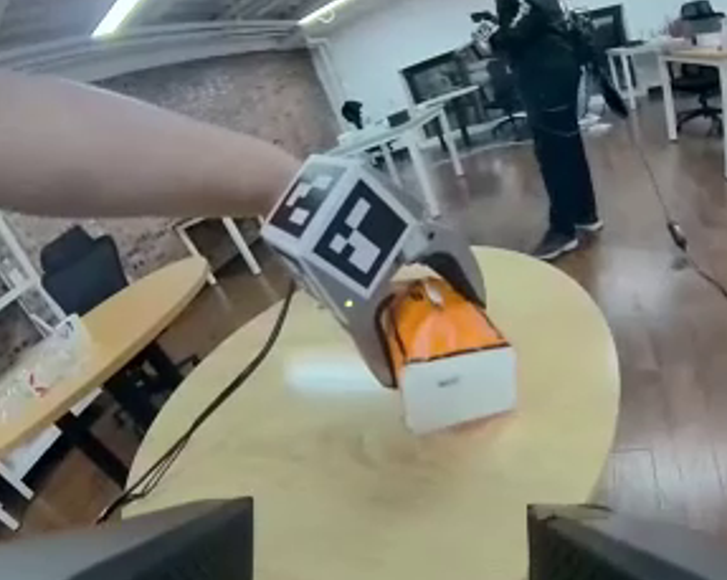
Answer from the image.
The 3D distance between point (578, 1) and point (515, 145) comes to 239 centimetres.
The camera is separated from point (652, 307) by 121 centimetres.
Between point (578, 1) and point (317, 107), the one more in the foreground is point (578, 1).
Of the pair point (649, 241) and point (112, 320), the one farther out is point (649, 241).
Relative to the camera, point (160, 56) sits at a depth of 362 centimetres.
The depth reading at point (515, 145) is 410 centimetres.
